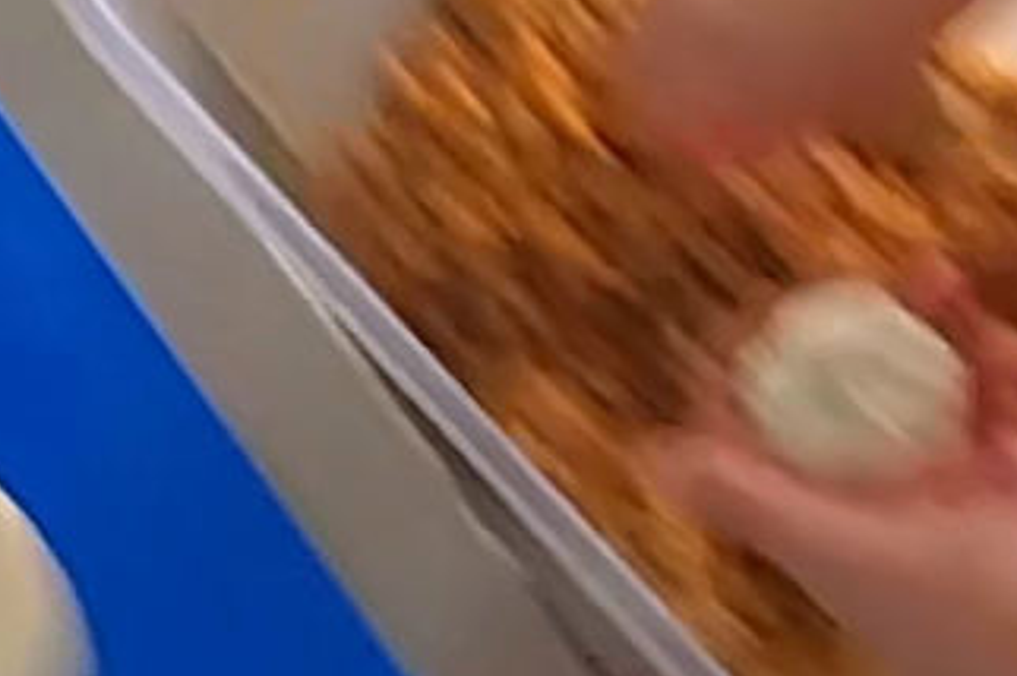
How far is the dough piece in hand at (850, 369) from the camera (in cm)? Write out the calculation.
Edges: (729, 381), (971, 381)
Real size: about 6.4 cm
Size in the image = 971 - 729 = 242 px
Focal length: about 1840 px
Distance = focal length * real size / size in the image = 1840 * 6.4 / 242 = 48.7 cm
